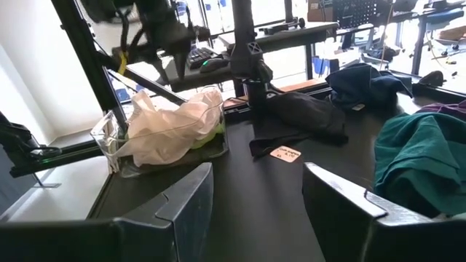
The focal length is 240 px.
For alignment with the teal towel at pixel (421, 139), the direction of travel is right.
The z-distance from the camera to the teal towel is 308 millimeters.
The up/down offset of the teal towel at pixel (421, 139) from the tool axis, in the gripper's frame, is 62 millimeters down.
